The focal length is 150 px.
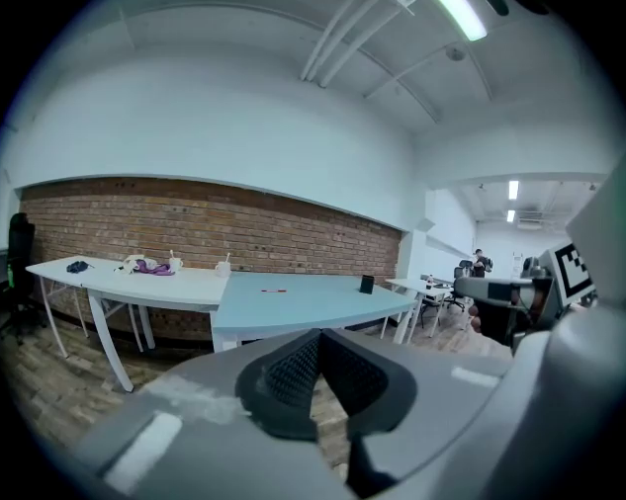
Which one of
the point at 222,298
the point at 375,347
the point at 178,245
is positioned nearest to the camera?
the point at 375,347

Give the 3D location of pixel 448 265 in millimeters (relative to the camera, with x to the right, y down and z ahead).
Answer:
(3451, 376, 3022)

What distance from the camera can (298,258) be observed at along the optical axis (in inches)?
52.35

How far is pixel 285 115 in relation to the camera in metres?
1.010

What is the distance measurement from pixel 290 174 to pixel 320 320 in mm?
1052

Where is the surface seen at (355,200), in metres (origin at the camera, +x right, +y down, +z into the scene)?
(0.413, -0.489, 1.390)

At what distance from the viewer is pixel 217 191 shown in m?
0.993

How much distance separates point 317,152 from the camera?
1175 millimetres

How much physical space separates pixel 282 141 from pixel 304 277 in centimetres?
113.1

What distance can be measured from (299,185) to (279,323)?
1.013m

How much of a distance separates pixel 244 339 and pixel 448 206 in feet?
12.894

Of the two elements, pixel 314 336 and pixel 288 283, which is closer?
pixel 314 336

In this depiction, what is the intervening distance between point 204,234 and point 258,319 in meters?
0.876

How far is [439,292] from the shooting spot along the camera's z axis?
47.16 inches

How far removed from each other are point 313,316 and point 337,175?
120.6cm

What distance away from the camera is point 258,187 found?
101.7 cm

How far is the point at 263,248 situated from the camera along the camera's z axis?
1.192m

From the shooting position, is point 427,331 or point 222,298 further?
point 427,331

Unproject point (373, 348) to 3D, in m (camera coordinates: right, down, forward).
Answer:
(0.035, 0.057, 0.073)

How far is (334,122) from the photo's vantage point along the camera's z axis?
3.961 ft

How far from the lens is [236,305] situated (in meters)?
0.567

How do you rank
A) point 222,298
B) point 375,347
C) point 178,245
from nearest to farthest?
point 375,347, point 222,298, point 178,245
